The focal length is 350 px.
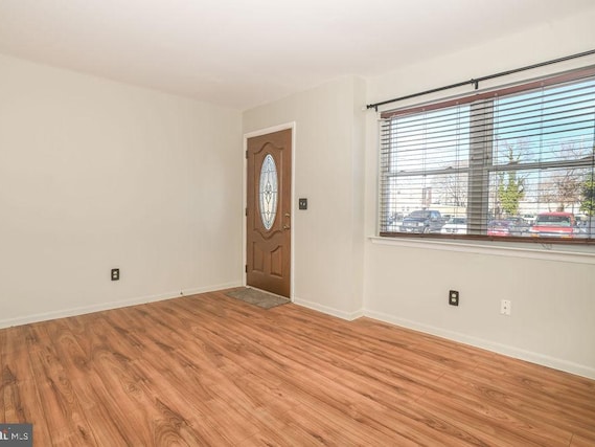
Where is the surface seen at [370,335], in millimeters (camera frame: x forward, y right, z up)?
(3071, 646, -989)

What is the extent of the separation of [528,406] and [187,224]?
3.67 m

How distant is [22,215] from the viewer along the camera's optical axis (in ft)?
10.4

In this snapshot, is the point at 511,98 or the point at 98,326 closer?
the point at 511,98

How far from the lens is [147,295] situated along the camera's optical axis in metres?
3.98

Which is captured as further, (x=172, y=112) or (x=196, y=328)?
(x=172, y=112)

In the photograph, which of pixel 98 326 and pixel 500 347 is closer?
pixel 500 347

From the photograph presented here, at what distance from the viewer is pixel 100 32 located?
261 centimetres

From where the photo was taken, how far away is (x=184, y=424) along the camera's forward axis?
1.80 meters

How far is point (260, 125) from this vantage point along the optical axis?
4.45 metres

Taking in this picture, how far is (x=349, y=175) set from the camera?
11.2 ft

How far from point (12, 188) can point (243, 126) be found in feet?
8.73

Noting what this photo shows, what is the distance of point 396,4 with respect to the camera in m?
2.22

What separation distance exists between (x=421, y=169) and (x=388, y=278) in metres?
1.10

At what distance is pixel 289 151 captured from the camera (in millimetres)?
4058

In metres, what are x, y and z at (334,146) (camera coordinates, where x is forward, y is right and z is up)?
(3.56, 0.37, 0.79)

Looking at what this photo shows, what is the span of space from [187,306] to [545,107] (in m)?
3.73

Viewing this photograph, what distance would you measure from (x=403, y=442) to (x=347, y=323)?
1.67m

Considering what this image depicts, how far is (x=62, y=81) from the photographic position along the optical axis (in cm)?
334

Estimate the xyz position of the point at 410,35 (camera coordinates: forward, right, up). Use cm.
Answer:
(261, 85, 141)

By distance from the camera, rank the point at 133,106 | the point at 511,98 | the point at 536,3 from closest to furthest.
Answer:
the point at 536,3
the point at 511,98
the point at 133,106

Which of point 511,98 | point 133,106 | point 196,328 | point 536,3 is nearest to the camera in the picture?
point 536,3

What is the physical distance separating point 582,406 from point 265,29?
3.14 meters
